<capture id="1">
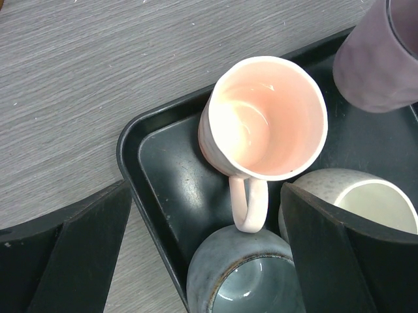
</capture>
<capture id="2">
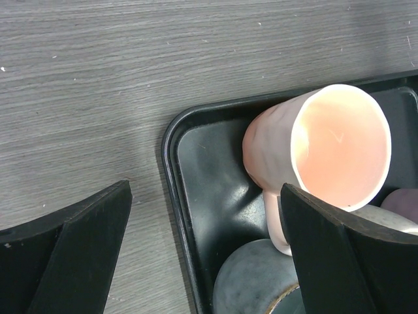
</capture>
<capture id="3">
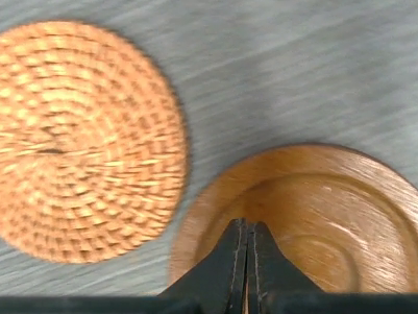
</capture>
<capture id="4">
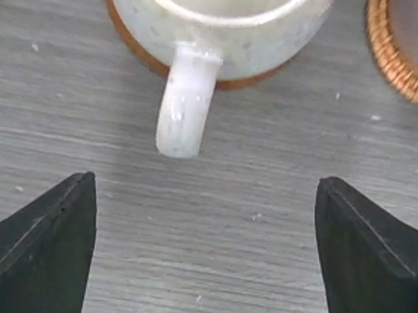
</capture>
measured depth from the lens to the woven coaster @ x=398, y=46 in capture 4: 27.4 cm.
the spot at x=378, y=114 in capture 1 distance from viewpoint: 29.2 cm.
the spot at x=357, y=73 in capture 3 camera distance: 14.7 cm.
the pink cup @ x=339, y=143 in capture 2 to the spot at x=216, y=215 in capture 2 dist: 12.6 cm.
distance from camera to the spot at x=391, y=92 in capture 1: 20.4 cm.
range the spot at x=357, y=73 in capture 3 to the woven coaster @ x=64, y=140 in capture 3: 11.8 cm.
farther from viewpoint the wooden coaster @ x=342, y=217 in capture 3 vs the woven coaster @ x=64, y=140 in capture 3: The woven coaster.
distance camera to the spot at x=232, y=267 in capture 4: 28.6 cm.
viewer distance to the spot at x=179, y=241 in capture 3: 16.0 cm.
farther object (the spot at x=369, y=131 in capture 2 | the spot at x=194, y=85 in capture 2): The spot at x=194, y=85 in capture 2.
